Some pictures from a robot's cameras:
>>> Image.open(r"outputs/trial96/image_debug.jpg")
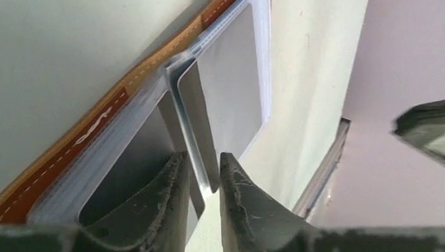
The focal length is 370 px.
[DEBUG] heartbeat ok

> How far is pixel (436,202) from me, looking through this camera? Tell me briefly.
619 millimetres from the camera.
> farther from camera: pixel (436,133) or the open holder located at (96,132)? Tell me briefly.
The more distant is pixel (436,133).
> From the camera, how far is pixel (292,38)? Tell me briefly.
The camera is 253 millimetres from pixel (292,38).
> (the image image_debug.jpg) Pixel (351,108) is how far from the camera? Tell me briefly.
609 millimetres from the camera.
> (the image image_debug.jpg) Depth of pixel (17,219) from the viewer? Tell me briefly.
Looks like 99 millimetres.
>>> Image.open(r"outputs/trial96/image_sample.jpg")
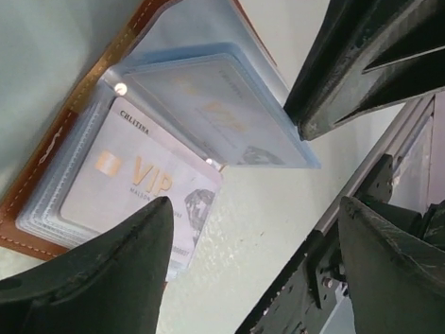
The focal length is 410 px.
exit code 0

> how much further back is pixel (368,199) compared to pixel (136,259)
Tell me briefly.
The gap is 331 millimetres.
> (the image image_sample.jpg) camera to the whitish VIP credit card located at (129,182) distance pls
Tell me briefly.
183 millimetres.
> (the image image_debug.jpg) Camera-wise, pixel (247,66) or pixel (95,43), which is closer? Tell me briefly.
The nearer one is pixel (95,43).
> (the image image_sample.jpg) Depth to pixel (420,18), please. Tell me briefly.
I'd estimate 158 millimetres.
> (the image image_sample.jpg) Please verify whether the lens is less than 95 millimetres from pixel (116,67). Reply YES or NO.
NO.
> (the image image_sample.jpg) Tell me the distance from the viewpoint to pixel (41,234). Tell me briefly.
Maybe 167 millimetres.
